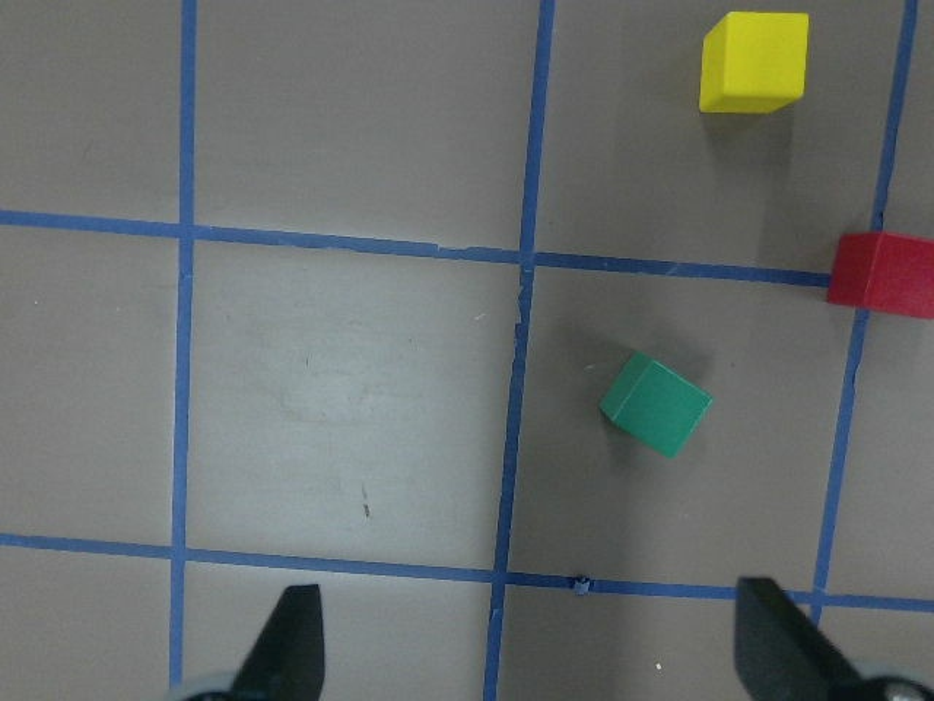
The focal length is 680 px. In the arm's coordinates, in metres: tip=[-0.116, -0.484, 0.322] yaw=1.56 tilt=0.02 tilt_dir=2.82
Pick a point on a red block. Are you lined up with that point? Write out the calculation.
Red block: pixel (883, 269)
Going straight down, the gripper lands at: (488, 391)
Offset right in the picture ≈ 0.251 m
Offset up in the picture ≈ 0.082 m
Picture right, in the arm's axes = (cos(yaw), sin(yaw)) = (cos(1.56), sin(1.56)) = (0.011, 1.000)
Picture up, in the arm's axes = (-sin(yaw), cos(yaw)) = (-1.000, 0.011)
Move = offset right × picture right + offset up × picture up = 0.251 × (0.011, 1.000) + 0.082 × (-1.000, 0.011) = (-0.079, 0.252) m
Goal = tip + move = (-0.116, -0.484) + (-0.079, 0.252) = (-0.195, -0.232) m
Length of the move = √((-0.079)² + 0.252²) = 0.264 m
Lined up (within 0.02 m)? 0.264 ≥ 0.02, so no
